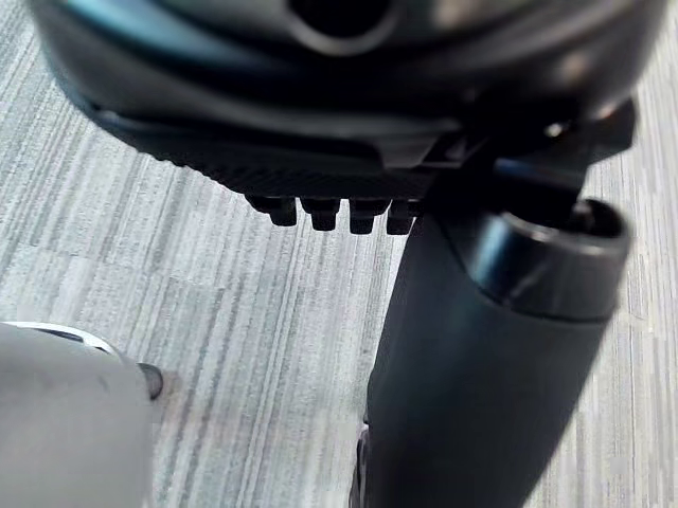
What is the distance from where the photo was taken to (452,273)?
48mm

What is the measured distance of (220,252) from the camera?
0.54 metres

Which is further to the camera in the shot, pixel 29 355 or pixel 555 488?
pixel 555 488

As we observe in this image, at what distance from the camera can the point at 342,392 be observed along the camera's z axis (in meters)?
0.59

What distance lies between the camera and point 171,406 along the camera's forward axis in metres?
0.48

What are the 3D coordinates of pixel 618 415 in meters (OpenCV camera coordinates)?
(0.790, 0.433, 0.921)

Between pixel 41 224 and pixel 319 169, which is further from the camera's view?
pixel 41 224

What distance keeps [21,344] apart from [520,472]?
0.22 metres

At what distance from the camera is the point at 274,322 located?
0.56 m

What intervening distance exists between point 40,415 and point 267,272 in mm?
420

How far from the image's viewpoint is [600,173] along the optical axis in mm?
1060

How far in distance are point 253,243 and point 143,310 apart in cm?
19.7

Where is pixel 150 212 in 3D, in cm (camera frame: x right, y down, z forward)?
(-32.6, -9.3, 51.4)

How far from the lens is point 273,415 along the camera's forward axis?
0.53 m

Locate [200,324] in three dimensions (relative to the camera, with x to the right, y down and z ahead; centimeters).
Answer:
(-24.4, 8.9, 51.2)

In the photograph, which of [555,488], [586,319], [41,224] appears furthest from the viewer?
[555,488]

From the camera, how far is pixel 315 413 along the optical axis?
0.56 meters

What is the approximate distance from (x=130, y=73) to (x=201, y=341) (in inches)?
21.15

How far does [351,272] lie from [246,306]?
20.8 cm

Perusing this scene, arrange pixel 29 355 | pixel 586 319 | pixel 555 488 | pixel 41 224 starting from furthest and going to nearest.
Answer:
pixel 555 488 > pixel 41 224 > pixel 29 355 > pixel 586 319

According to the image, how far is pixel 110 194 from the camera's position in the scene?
0.50 meters

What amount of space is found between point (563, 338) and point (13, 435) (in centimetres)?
20.2

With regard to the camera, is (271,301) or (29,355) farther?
(271,301)
